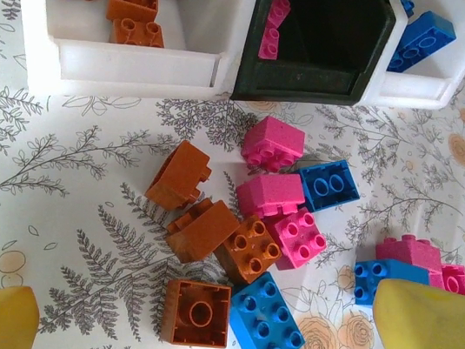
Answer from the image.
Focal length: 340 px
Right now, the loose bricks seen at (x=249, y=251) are 0.117 m from the gripper tips.
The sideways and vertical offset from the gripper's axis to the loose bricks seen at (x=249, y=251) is 0.029 m right and 0.059 m down.
